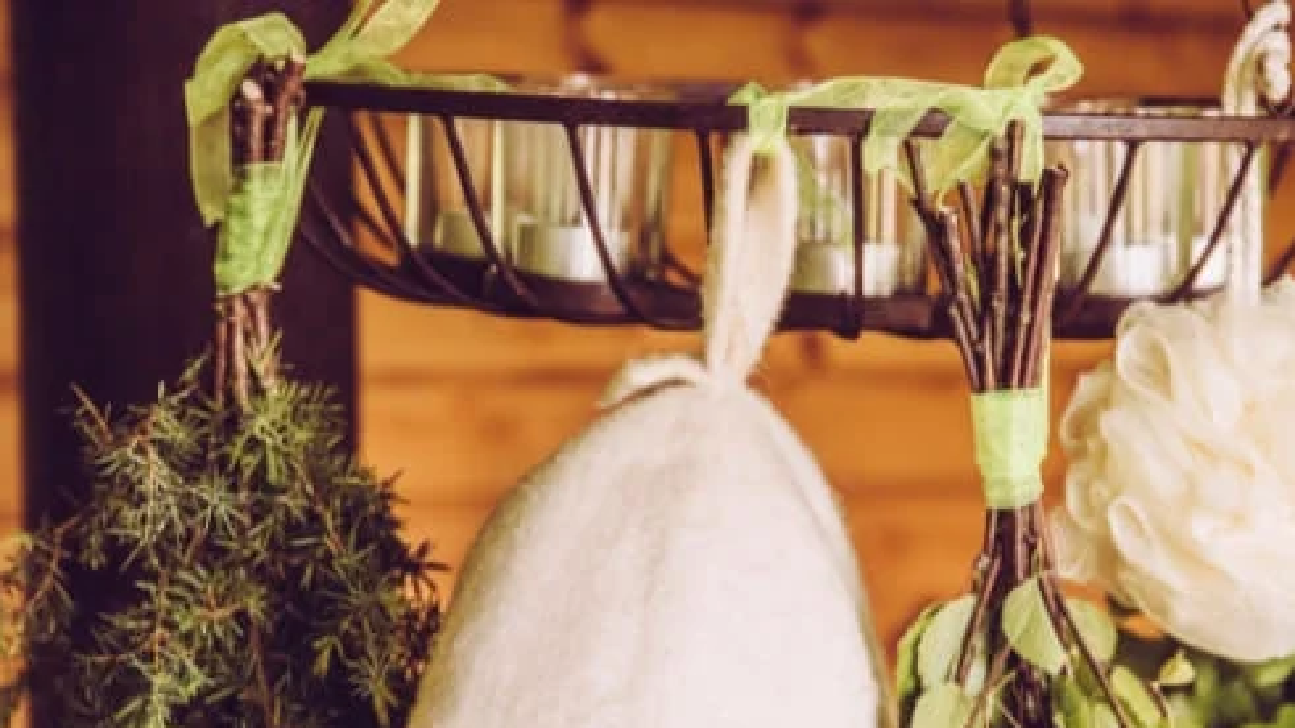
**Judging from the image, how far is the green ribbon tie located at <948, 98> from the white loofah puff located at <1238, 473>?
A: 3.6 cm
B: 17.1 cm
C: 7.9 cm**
B

